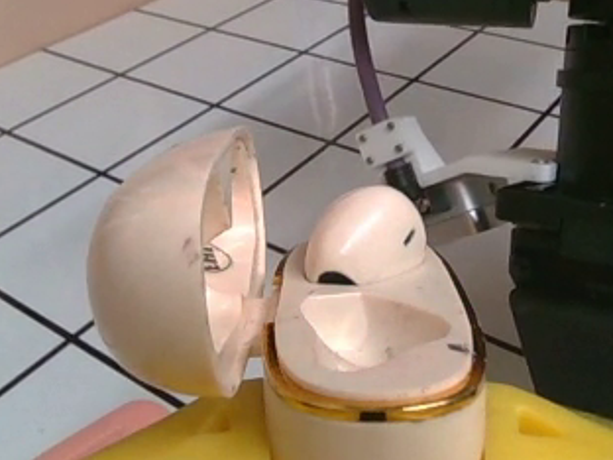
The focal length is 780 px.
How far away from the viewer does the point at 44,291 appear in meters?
0.394

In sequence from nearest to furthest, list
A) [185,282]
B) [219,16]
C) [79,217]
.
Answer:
[185,282] → [79,217] → [219,16]

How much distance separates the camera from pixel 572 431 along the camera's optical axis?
0.254ft

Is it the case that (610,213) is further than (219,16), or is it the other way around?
(219,16)

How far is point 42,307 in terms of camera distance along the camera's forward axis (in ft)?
1.263

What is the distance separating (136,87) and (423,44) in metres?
0.221

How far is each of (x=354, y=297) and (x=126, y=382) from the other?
0.273m

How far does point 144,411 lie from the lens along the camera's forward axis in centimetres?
30.8

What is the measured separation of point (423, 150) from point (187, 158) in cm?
22.1

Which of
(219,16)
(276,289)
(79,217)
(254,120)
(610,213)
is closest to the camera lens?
(276,289)

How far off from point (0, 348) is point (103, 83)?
0.272 m

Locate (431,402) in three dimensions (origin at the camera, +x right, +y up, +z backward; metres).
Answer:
(0.011, -0.015, -0.069)

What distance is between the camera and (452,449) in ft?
0.229

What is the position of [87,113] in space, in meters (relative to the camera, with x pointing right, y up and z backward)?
(-0.152, 0.082, -0.545)

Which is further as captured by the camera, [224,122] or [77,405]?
[224,122]

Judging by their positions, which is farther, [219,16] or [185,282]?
[219,16]

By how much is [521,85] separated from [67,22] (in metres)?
0.384

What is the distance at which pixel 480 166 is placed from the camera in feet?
0.922

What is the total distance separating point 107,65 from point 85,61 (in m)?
0.023

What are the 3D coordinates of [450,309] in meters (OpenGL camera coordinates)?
(0.015, -0.008, -0.083)

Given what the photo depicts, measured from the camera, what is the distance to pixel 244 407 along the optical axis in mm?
81

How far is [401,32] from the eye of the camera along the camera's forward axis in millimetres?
615

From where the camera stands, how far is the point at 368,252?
3.69 inches
